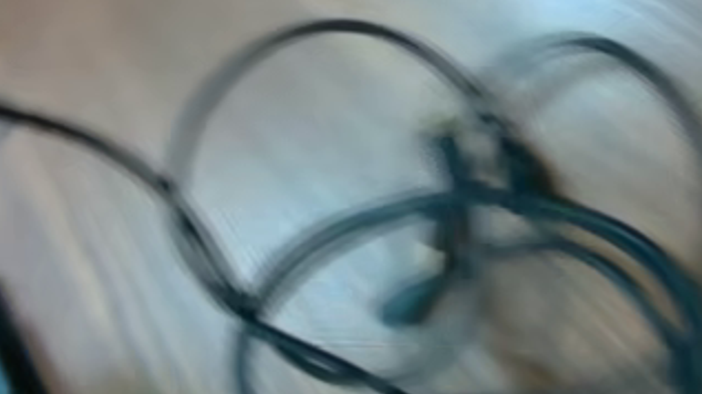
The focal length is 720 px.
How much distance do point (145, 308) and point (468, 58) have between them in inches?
10.89

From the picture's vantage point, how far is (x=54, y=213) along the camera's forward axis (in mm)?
560

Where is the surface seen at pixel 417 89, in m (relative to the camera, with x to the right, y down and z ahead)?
(0.033, -0.052, 0.348)

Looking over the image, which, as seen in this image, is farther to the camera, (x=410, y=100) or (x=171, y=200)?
(x=171, y=200)

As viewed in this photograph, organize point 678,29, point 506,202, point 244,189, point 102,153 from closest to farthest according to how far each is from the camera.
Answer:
point 678,29, point 506,202, point 244,189, point 102,153

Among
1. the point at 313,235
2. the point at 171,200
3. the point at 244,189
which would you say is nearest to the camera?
the point at 313,235

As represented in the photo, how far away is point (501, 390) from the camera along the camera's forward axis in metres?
0.313

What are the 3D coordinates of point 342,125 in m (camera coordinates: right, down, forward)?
(-0.003, -0.038, 0.379)

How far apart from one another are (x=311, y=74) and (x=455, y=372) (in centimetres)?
17.5

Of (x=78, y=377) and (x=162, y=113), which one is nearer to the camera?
(x=162, y=113)

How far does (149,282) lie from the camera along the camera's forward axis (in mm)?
482

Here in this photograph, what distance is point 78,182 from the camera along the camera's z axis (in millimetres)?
539

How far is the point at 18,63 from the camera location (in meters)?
0.601

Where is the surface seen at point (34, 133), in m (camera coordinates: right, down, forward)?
(-0.239, -0.049, 0.582)

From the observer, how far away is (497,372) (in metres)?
0.315

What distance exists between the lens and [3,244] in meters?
0.608

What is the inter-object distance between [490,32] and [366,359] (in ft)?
0.563

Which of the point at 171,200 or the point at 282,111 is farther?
the point at 171,200

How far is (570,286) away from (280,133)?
0.618 ft

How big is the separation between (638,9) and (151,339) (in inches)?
14.02

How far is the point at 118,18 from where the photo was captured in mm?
515

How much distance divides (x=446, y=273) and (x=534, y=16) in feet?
0.406

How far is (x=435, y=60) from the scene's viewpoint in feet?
1.121
